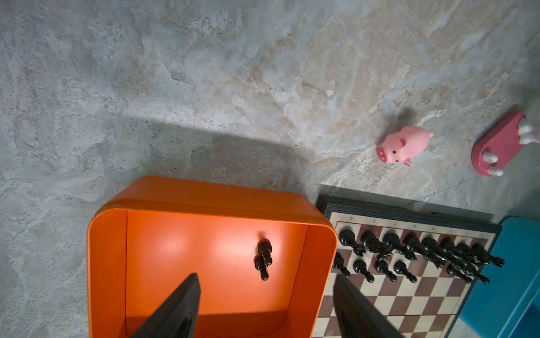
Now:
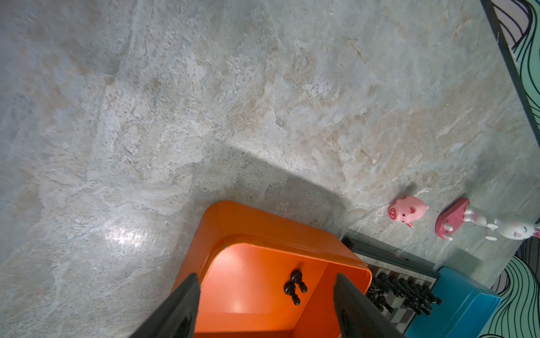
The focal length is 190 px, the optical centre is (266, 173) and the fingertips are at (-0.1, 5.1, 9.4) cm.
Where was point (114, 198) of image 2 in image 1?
[36, 193]
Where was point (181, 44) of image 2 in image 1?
[34, 24]
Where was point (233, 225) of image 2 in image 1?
[122, 193]
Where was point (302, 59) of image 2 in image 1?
out of view
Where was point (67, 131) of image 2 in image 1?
out of view
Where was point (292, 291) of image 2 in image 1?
[261, 265]
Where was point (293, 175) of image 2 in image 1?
[218, 133]
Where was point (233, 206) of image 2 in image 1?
[150, 179]
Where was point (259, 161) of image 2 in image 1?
[170, 126]
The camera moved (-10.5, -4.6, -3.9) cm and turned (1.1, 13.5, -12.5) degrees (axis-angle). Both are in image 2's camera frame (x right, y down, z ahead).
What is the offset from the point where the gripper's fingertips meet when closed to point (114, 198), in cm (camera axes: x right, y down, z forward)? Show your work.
In image 1: (36, 193)
Lens distortion: small
With the camera's turn undone = (36, 193) rotated by (-1.1, -13.5, 12.5) degrees = (-121, 127)
Shift in x = -121 - 114 = -235 px
Pixels from centre = -121 - 266 = -387 px
Depth = (focal length * move right - pixels from centre * move ahead) / shift = (190 * (-10.5) - (-387) * (-3.9)) / (-235) = (-1995 - 1509.3) / (-235) = -3504.3 / (-235) = 14.9 cm
Right of the camera ~ -12.0 cm
Down from the camera ~ 1.8 cm
Offset = (right, down, depth) - fingertips = (-12.0, 1.8, 14.9) - (-0.1, 5.1, 9.4) = (-11.9, -3.3, 5.5) cm
Is that point where the fingertips would close? no
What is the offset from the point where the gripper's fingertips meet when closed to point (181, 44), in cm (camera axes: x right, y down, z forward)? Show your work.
In image 1: (34, 24)
Lens distortion: small
With the camera's turn undone = (34, 24) rotated by (-1.1, -13.5, 12.5) degrees = (-54, -98)
Shift in x = -54 - 181 = -235 px
Pixels from centre = -54 - 266 = -320 px
Depth = (focal length * move right - pixels from centre * move ahead) / shift = (190 * (-10.5) - (-320) * (-3.9)) / (-235) = (-1995 - 1248) / (-235) = -3243 / (-235) = 13.8 cm
Right of the camera ~ -6.2 cm
Down from the camera ~ -8.8 cm
Offset = (right, down, depth) - fingertips = (-6.2, -8.8, 13.8) - (-0.1, 5.1, 9.4) = (-6.1, -13.9, 4.4) cm
Is that point where the fingertips would close? no
